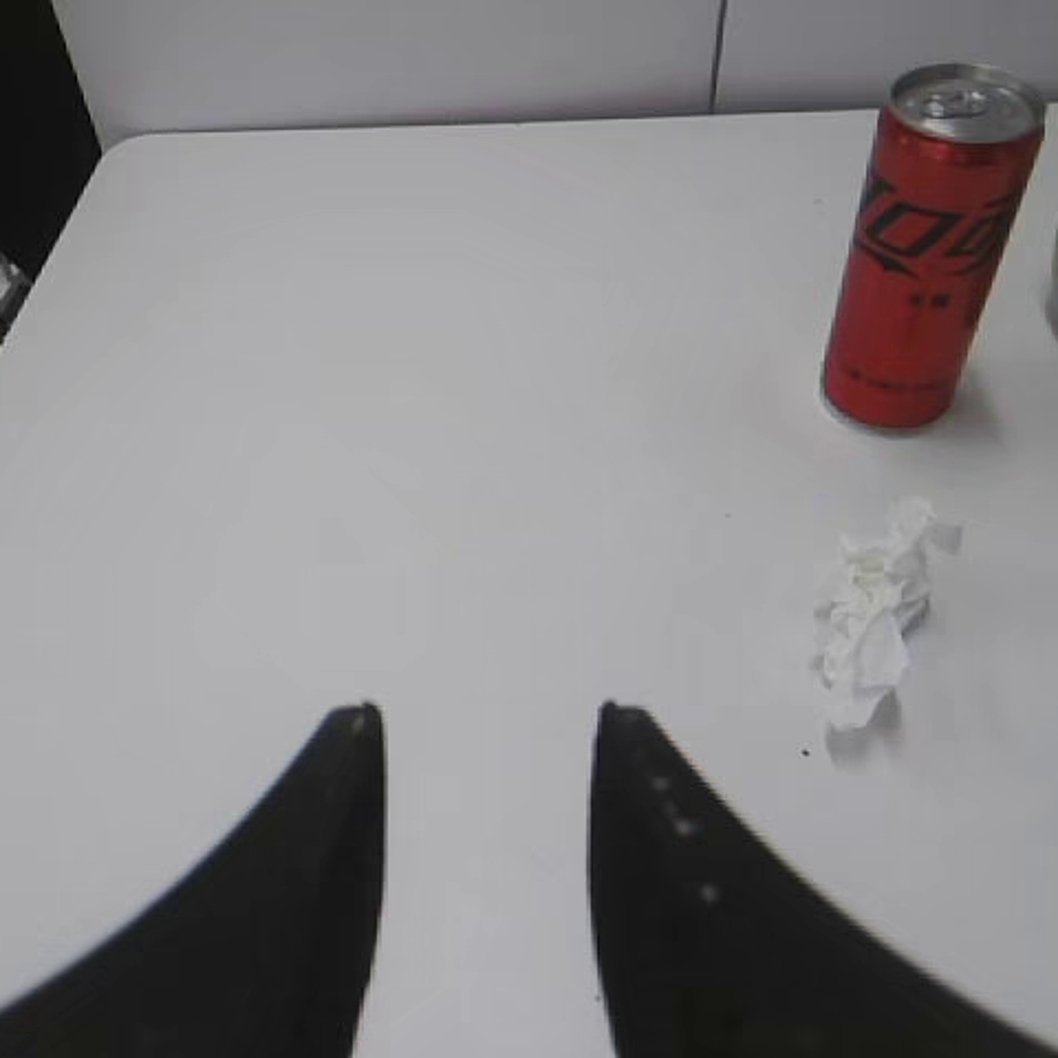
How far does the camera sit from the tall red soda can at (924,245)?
The tall red soda can at (924,245) sits about 40.2 centimetres away.

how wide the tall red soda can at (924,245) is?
It's about 5.4 centimetres across.

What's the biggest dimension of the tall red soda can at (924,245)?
It's about 14.4 centimetres long.

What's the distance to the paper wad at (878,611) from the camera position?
Estimated at 37.6 centimetres.

